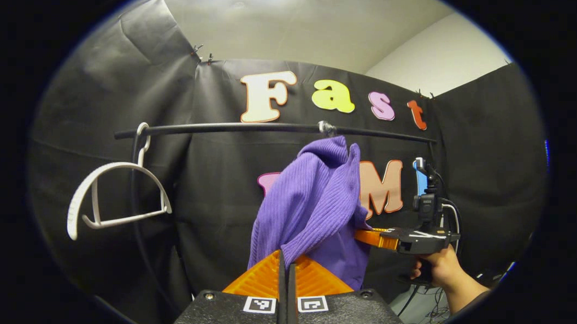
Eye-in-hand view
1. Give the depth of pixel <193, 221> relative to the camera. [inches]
20.0 inches
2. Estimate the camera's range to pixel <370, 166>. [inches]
27.1 inches
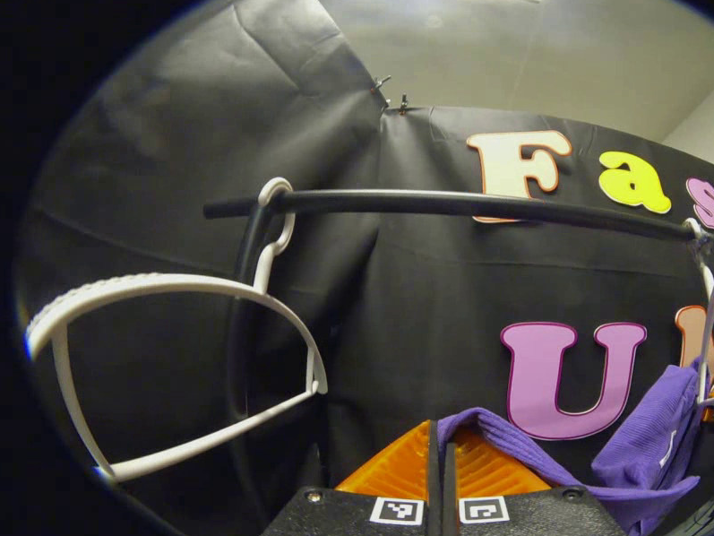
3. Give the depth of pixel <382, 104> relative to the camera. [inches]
29.2 inches
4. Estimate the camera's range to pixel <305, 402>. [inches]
16.6 inches
